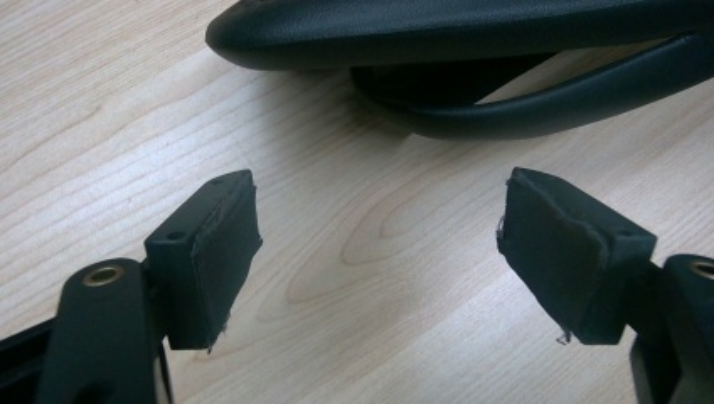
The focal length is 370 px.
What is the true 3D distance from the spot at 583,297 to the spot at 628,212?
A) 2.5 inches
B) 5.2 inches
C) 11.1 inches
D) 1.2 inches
B)
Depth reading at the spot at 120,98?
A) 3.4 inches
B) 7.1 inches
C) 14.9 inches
B)
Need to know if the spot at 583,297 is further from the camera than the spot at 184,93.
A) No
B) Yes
A)
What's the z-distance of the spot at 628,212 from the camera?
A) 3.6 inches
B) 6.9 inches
B)
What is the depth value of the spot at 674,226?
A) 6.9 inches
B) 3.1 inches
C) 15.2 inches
A)
